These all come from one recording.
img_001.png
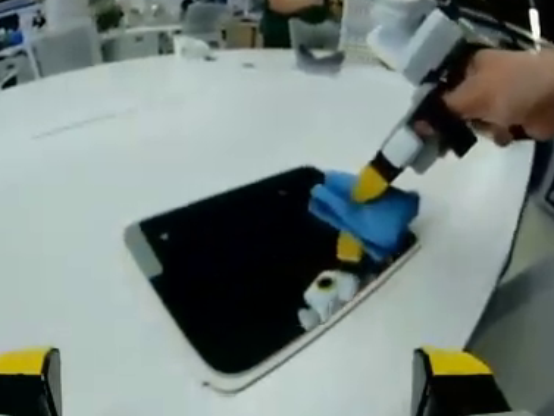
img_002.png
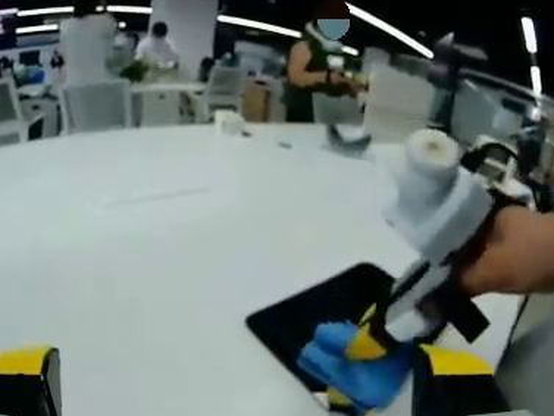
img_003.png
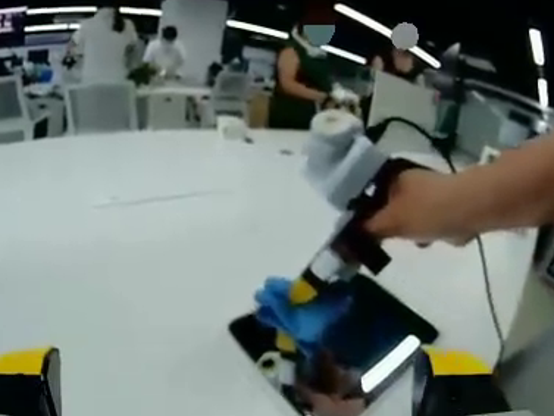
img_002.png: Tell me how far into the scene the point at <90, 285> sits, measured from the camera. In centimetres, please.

Approximately 30.5 centimeters.

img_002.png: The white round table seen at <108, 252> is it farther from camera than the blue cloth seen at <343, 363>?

Yep.

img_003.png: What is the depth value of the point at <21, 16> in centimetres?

Approximately 159.3 centimeters.

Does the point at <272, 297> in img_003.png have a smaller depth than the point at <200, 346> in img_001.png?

Nope.

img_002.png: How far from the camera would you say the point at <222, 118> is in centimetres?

Approximately 108.3 centimeters.

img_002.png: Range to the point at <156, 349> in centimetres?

Approximately 25.3 centimeters.

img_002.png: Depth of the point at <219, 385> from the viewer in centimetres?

Approximately 23.3 centimeters.

